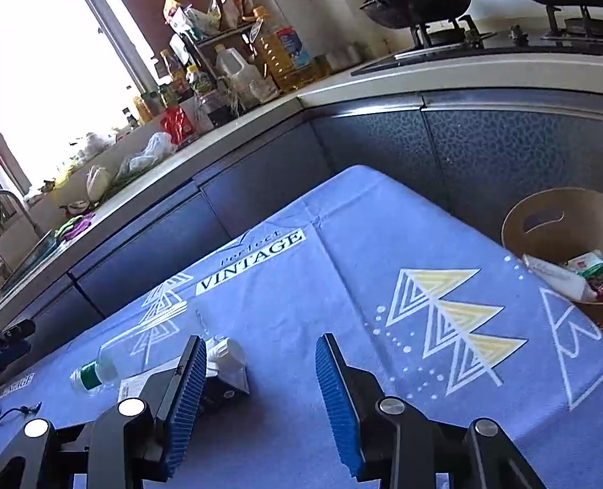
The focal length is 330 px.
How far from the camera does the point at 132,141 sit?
108.3 cm

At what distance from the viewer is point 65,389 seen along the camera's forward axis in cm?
37.8

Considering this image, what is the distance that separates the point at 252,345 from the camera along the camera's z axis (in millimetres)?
314

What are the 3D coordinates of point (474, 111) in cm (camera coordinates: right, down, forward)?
(31.3, -23.8, 49.1)

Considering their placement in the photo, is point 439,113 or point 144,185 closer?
point 439,113

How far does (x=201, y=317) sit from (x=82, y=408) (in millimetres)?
218

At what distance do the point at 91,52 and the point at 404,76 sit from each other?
4.196ft

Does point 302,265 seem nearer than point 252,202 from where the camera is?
Yes

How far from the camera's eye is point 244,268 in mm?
440

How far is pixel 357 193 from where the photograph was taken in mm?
459

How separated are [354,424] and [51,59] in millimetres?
1611

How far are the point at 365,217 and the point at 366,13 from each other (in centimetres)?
62.2

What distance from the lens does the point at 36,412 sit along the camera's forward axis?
350 mm

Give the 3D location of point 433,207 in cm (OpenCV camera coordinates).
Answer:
(15.4, -4.4, 36.0)

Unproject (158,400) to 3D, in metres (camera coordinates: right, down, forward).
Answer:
(-0.039, 0.044, 0.078)

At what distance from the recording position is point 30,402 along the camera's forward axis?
1.257 feet

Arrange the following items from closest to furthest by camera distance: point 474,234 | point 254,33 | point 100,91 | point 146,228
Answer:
point 474,234 < point 146,228 < point 254,33 < point 100,91

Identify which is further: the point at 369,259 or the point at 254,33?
the point at 254,33

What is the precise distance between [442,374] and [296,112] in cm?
81.0

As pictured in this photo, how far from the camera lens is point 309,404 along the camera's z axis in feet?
0.768

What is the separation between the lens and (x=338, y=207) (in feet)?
1.493

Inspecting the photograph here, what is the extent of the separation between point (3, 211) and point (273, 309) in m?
1.310

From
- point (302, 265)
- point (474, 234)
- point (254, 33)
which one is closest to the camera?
point (474, 234)
